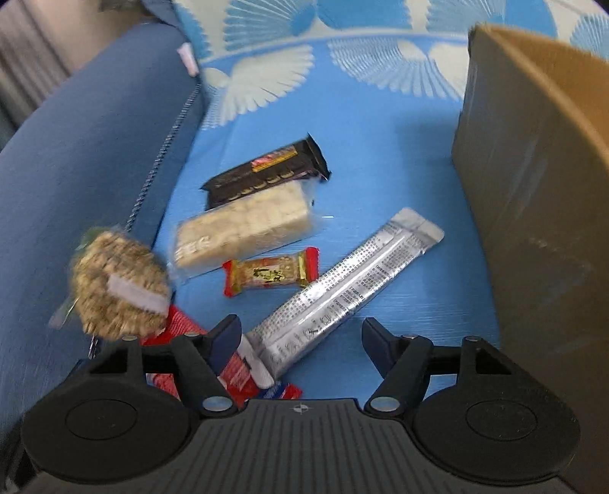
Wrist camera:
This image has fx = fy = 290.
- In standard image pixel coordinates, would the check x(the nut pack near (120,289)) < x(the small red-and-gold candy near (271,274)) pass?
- yes
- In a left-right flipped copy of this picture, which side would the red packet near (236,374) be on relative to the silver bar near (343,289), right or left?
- right
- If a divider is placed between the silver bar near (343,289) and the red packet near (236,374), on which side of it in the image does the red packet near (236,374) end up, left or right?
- left
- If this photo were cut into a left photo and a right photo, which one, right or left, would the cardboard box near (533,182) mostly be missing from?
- left
